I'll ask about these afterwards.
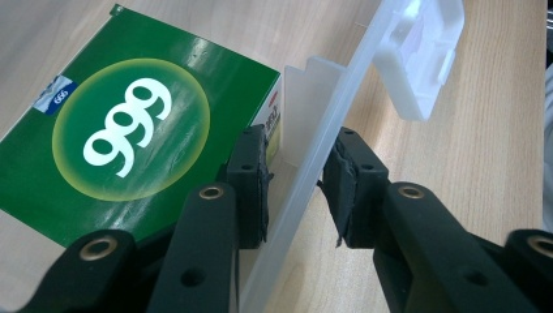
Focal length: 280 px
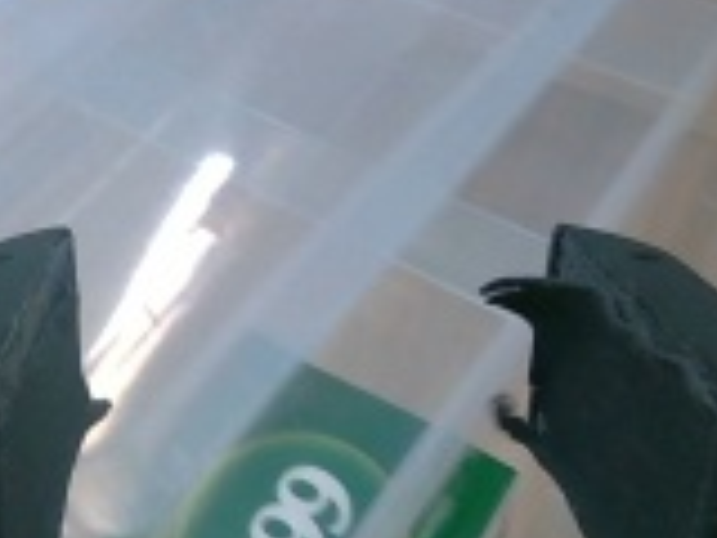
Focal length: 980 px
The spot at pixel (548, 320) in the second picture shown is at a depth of 10.8 cm.
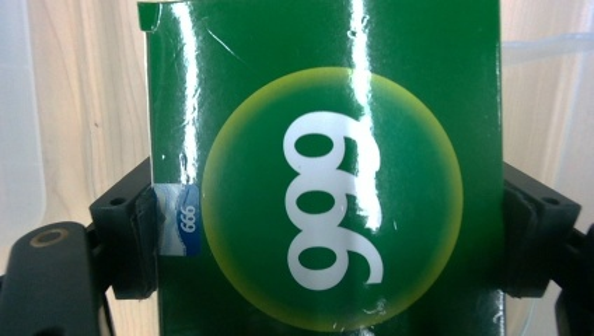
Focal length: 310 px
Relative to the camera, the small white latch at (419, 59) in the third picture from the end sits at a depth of 12.7 cm.
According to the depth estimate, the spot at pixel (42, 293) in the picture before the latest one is 9.2 cm from the camera.
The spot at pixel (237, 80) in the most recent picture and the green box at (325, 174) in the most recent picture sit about 3.1 cm from each other.
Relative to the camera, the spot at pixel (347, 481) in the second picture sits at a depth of 22.8 cm.
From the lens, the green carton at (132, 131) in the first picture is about 9.8 cm away.
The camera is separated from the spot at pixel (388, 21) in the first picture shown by 9.4 cm.
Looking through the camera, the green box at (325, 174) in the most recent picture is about 7.3 cm away.
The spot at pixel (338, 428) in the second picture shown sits 23.7 cm from the camera.
